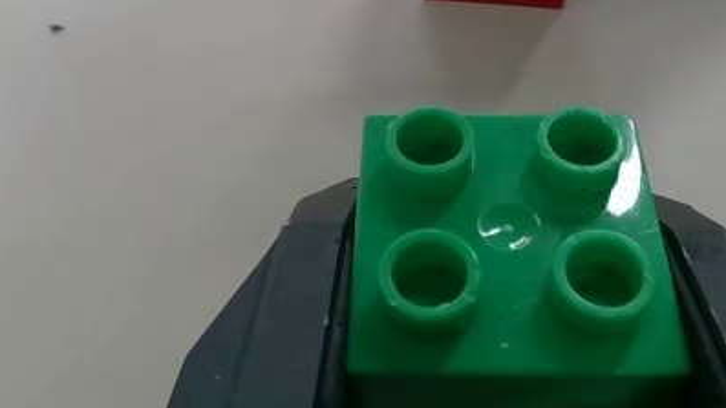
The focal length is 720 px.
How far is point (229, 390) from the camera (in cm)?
6.1
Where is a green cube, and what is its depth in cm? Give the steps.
Position in the image: (514, 315)
Edge pixels: (352, 295), (667, 273)
Size in the image = √((667 - 352)² + (295 - 273)²) = 316 px
Actual size ≈ 3.2 cm
Depth = focal length × actual size / size in the image = 720 × 3.2 / 316 = 7.3 cm
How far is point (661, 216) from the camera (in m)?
0.081
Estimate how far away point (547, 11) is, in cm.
16.3
